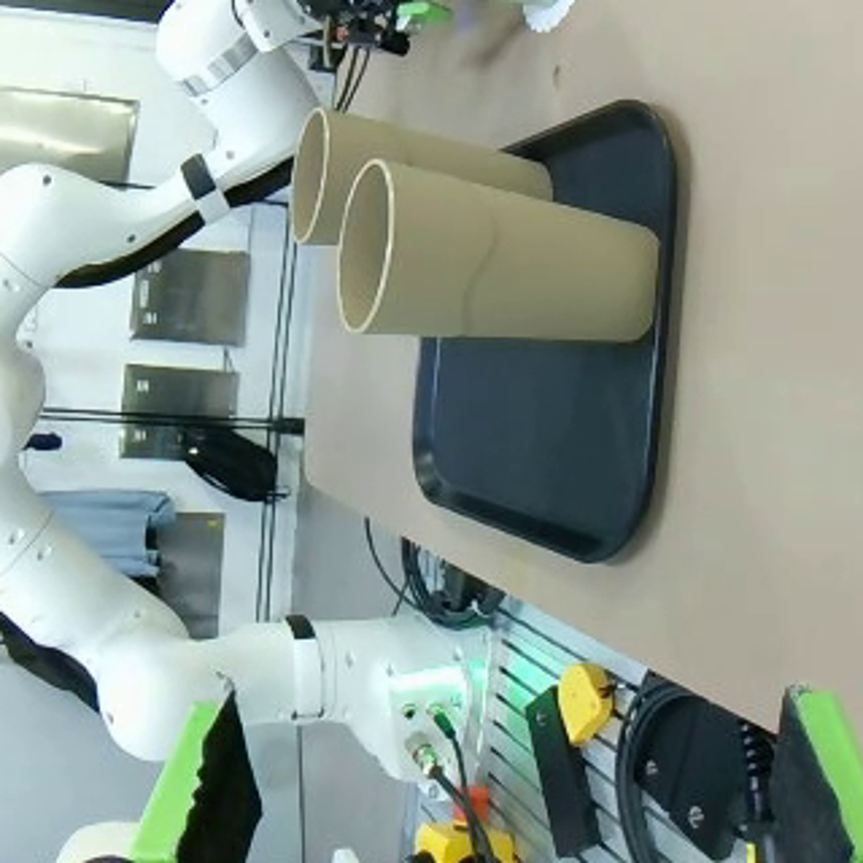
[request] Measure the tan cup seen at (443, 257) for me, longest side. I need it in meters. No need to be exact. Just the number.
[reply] 0.17
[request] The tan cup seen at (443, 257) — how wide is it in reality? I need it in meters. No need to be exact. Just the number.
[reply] 0.07
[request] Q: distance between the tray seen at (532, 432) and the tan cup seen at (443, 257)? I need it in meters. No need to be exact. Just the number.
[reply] 0.21
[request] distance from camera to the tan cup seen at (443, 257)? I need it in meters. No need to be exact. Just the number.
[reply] 0.44
